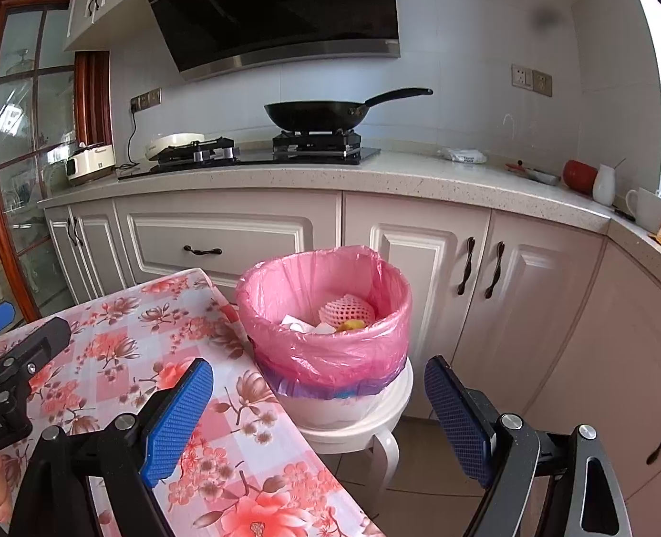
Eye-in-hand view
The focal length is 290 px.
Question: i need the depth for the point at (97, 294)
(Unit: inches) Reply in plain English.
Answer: 40.2 inches, roughly.

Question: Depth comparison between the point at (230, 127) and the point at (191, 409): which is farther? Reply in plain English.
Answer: The more distant is the point at (230, 127).

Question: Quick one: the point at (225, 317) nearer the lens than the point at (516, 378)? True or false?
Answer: True

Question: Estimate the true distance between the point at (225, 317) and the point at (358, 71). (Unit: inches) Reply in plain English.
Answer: approx 37.7 inches

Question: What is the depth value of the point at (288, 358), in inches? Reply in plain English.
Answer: It's about 12.8 inches away.

